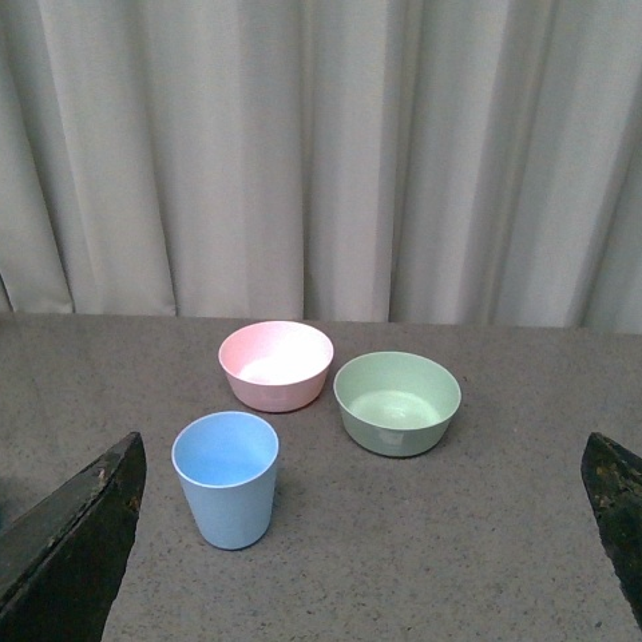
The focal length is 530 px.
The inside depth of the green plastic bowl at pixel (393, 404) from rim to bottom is 5cm.
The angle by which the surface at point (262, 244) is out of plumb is 5 deg.
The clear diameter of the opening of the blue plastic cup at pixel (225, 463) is 7cm.
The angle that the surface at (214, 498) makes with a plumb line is 8 deg.
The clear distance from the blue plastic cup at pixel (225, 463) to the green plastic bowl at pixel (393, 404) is 9cm.
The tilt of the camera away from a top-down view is 61 deg.
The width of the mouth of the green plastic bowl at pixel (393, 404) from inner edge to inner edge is 11cm.
